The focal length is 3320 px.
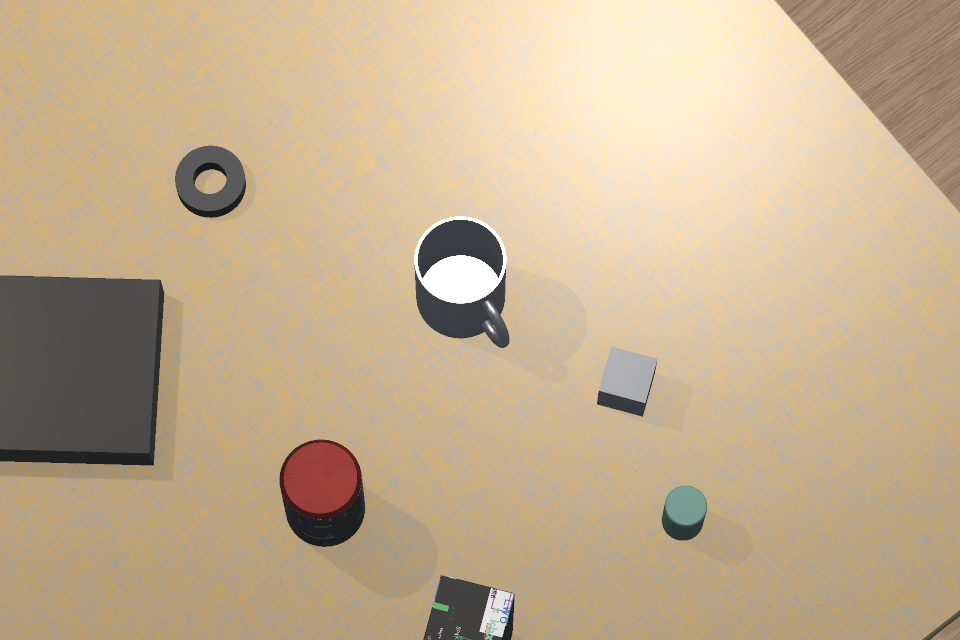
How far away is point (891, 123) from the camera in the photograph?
411.0 cm

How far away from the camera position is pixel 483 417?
10.202ft

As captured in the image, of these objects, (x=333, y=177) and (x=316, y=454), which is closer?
(x=316, y=454)

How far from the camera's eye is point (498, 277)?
3145 millimetres

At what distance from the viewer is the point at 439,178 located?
318.4 centimetres

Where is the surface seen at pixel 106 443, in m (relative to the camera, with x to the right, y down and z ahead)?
(-0.344, 0.114, 3.059)

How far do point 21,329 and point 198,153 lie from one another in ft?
0.798

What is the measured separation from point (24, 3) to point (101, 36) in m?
0.084

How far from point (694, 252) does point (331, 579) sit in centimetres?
46.7

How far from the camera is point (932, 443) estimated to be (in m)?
3.103

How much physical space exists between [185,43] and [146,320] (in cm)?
30.0

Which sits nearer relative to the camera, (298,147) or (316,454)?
(316,454)

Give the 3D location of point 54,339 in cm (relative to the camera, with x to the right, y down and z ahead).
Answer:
(-39.6, 1.8, 309.0)

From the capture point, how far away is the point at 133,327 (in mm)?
3094

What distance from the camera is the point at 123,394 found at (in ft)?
10.085

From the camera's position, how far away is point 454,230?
3.086 metres
